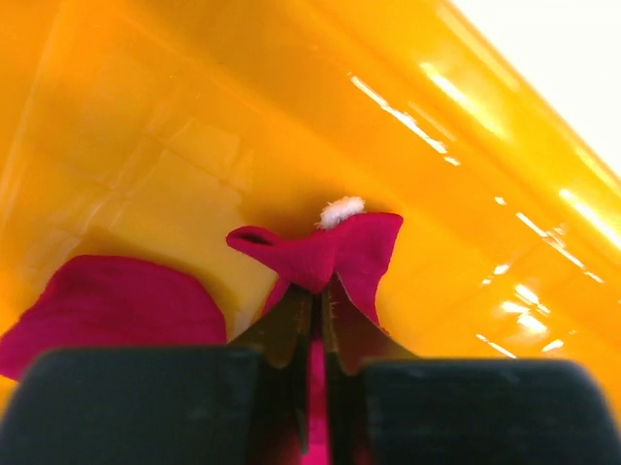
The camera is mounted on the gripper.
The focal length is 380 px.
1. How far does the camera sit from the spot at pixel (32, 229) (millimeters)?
About 136 mm.
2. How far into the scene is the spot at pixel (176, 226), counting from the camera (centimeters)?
About 13.7 cm.
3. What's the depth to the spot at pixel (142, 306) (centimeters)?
About 14.1 cm.
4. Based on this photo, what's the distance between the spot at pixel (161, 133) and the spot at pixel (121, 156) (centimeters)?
About 1.6 cm.
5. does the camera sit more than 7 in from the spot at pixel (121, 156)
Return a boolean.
False
